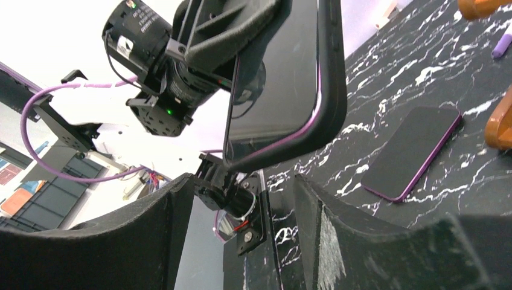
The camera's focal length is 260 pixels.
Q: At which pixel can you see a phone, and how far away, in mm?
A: column 275, row 84, 110 millimetres
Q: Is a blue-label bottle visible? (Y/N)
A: N
